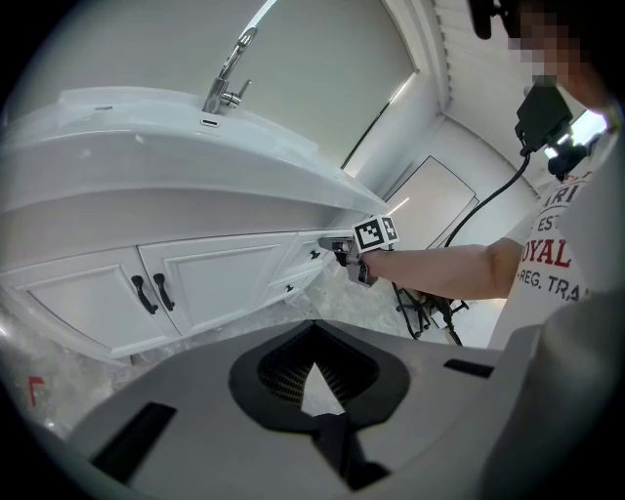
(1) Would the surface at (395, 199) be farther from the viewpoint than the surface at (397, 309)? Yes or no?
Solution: yes
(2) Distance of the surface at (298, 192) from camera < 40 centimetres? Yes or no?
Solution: yes
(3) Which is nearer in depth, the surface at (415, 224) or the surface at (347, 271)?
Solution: surface at (347, 271)
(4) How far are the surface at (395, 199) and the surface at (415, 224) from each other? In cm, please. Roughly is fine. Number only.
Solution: 47
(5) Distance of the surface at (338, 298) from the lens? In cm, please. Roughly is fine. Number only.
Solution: 123
